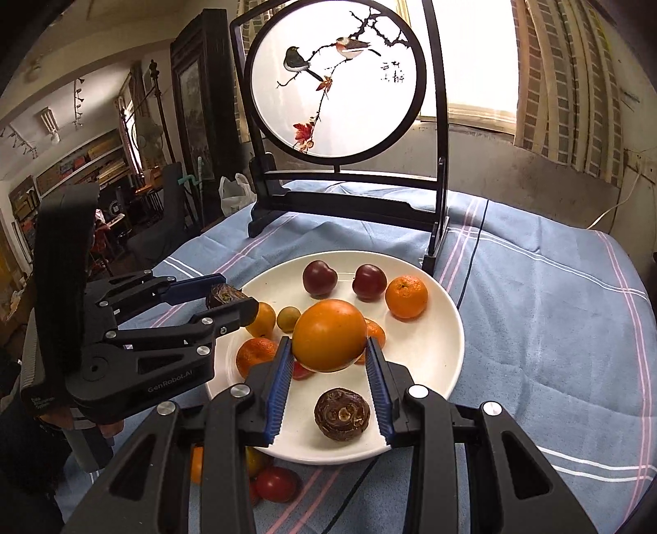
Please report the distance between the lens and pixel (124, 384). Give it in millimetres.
Pixel (124, 384) sits about 77 millimetres away.
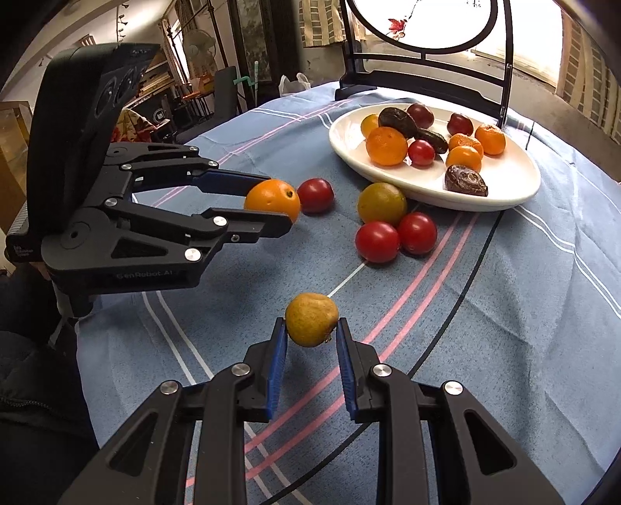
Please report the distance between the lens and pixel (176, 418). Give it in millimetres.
Pixel (176, 418) sits about 52 millimetres away.
